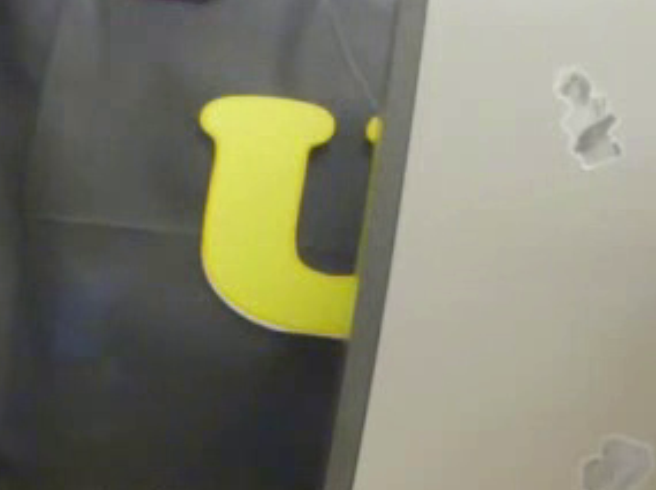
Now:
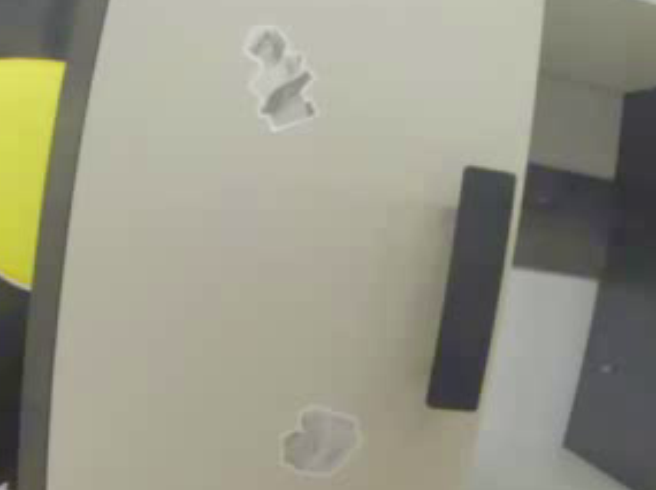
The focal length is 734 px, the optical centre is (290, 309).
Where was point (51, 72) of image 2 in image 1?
[292, 110]
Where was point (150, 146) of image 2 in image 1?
[470, 181]
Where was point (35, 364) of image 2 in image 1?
[352, 392]
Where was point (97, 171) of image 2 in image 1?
[419, 205]
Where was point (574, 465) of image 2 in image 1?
out of view
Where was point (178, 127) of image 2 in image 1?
[496, 164]
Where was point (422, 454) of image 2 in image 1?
out of view
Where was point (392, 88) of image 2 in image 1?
out of view
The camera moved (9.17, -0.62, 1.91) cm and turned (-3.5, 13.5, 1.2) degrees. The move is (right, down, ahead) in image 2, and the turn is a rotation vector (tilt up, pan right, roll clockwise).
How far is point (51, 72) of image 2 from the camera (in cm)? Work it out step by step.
Match in image 1: (292, 110)
Lens distortion: too large to triangulate
Estimated depth ≈ 94.3 cm
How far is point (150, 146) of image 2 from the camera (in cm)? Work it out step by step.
Match in image 1: (470, 181)
Lens distortion: too large to triangulate
Estimated depth ≈ 44.2 cm
